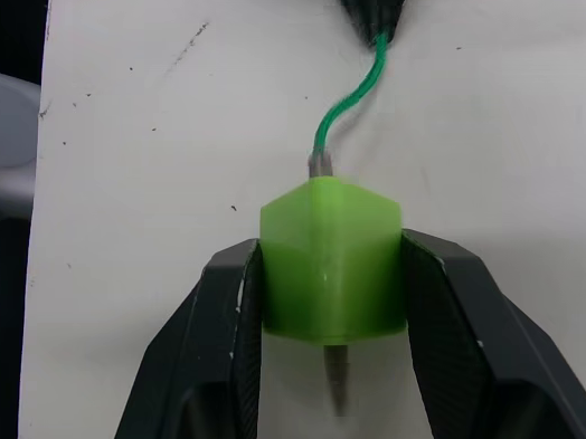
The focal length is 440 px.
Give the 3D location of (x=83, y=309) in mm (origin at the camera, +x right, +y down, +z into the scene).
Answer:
(-51, 22, 105)

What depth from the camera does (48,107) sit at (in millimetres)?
123

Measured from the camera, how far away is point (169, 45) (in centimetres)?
12.7

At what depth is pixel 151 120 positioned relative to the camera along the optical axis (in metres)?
0.120

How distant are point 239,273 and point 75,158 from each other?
0.229 feet

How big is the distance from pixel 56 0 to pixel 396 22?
10.4 centimetres

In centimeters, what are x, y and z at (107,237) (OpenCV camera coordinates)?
(-4.7, 0.5, 11.1)

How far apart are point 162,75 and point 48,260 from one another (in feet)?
0.194

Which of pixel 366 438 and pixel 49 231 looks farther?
pixel 49 231

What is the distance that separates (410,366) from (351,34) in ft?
0.283

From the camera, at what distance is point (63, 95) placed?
0.407ft

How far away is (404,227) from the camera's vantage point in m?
0.101

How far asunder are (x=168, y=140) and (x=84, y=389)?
65 millimetres

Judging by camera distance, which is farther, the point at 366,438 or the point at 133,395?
the point at 366,438

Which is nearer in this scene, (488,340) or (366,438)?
(488,340)

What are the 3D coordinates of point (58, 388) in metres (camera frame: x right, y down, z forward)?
(-0.054, 0.039, 0.100)

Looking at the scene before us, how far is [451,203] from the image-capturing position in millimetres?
103

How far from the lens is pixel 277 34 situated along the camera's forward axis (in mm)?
123

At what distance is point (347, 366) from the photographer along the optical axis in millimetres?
93

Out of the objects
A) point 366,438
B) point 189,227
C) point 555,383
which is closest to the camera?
point 555,383

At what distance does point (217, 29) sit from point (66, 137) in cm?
5.3

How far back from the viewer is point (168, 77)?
0.124 m

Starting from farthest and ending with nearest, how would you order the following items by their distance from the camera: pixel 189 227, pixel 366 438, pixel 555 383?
pixel 189 227
pixel 366 438
pixel 555 383
